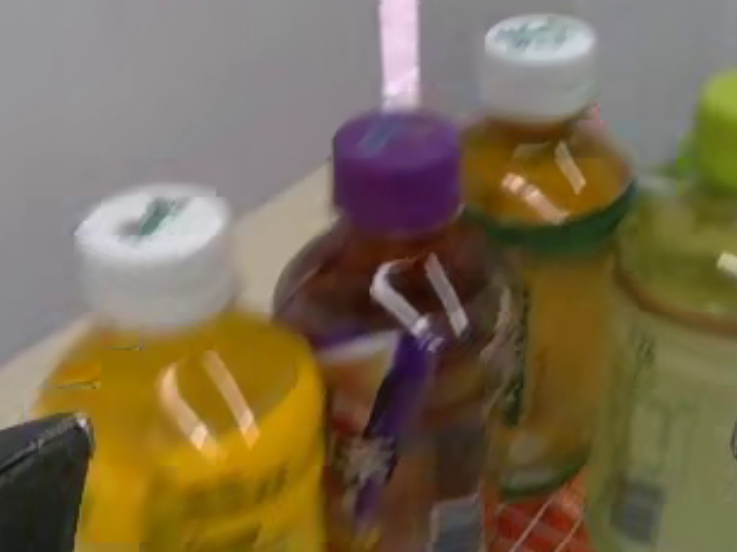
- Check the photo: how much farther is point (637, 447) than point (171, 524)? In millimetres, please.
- 79 millimetres
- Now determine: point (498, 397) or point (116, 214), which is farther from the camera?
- Point (498, 397)
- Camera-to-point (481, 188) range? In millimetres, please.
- 274 millimetres
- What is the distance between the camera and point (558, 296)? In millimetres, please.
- 280 millimetres
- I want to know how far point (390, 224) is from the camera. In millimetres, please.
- 218 millimetres
